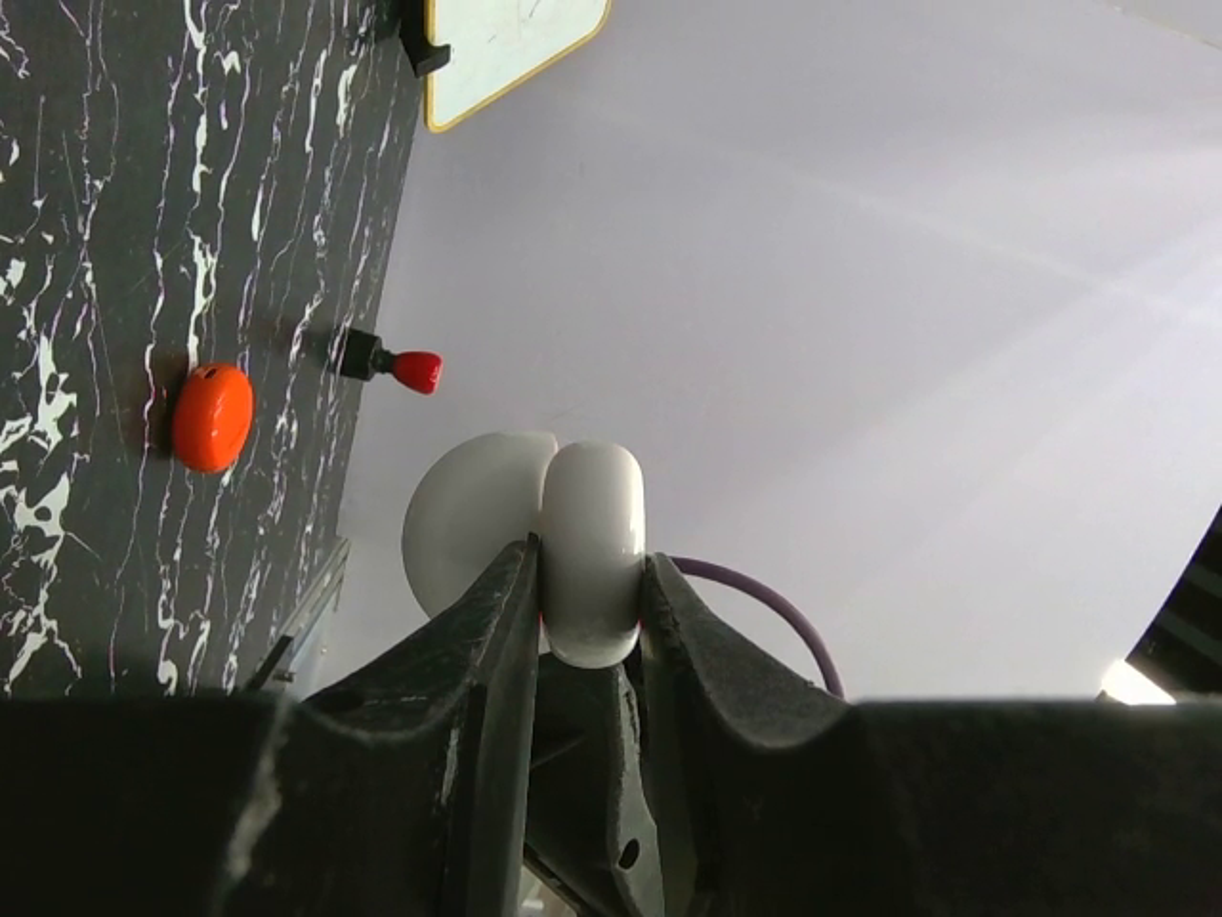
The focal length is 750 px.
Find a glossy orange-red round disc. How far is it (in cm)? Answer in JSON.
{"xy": [214, 411], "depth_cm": 31.6}
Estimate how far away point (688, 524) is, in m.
0.83
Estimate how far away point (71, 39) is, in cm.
19.8
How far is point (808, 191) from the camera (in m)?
0.73
